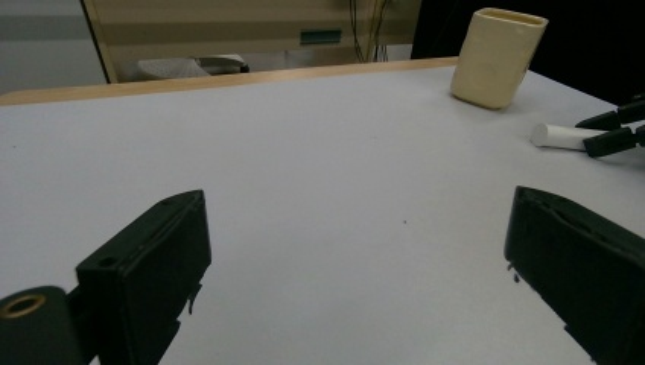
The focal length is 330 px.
(1) How far from the camera would you say the glue stick at (496,57) is?
a) 41 cm
b) 60 cm
Solution: a
(2) Which of the spot at (131,236) and the spot at (200,166) is at the greater distance from the camera?
a) the spot at (131,236)
b) the spot at (200,166)
Solution: b
(3) Distance of the spot at (31,210) from the lens?
a) 24 cm
b) 42 cm
Solution: a
(4) What's the distance to the spot at (454,183) from the camera position?
a) 121 cm
b) 15 cm
c) 61 cm
d) 31 cm
Solution: d
(5) Is the camera more than 83 cm away from the spot at (610,175)?
a) Yes
b) No
Solution: b
